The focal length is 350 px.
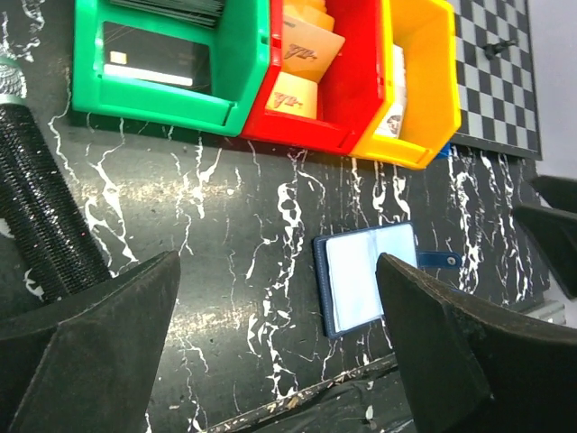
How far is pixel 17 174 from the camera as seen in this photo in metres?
0.204

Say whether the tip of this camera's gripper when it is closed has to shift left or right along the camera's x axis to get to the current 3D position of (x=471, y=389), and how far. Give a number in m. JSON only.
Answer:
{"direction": "right", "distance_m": 0.044}

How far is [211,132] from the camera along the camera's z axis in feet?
0.925

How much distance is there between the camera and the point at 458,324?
0.083 meters

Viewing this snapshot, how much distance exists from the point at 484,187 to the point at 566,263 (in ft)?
1.004

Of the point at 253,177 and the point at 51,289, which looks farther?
the point at 253,177

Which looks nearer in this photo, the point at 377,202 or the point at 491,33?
the point at 377,202

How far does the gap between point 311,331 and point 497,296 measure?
0.366m

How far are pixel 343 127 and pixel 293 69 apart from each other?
0.077 m

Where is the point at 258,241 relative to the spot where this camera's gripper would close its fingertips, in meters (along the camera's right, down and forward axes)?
(-0.020, 0.002, 0.178)

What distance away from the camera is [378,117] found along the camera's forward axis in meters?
0.330

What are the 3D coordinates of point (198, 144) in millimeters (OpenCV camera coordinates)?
(-71, -64, 304)

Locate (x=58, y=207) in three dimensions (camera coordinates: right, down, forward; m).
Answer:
(-0.139, -0.008, 0.217)

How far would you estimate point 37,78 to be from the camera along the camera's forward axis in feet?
0.798

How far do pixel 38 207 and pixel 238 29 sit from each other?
191 millimetres

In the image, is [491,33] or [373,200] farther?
[491,33]

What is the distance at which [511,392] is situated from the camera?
6.4cm

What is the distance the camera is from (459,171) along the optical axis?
515 mm

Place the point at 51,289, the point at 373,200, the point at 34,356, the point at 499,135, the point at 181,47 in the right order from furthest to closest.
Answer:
the point at 499,135, the point at 373,200, the point at 181,47, the point at 51,289, the point at 34,356

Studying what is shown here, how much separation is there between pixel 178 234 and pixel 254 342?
12.0cm

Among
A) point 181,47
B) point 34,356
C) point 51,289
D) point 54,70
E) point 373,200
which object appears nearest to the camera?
point 34,356

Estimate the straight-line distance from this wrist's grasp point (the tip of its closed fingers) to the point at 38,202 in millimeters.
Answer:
158

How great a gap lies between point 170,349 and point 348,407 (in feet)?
0.690

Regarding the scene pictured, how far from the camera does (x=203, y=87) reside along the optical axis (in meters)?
0.305

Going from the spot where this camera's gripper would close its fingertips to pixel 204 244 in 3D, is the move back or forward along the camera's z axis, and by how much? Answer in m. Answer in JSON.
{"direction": "forward", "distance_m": 0.150}

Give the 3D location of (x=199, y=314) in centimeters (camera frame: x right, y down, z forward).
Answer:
(-6.8, 7.9, 29.3)

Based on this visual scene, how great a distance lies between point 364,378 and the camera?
0.391 meters
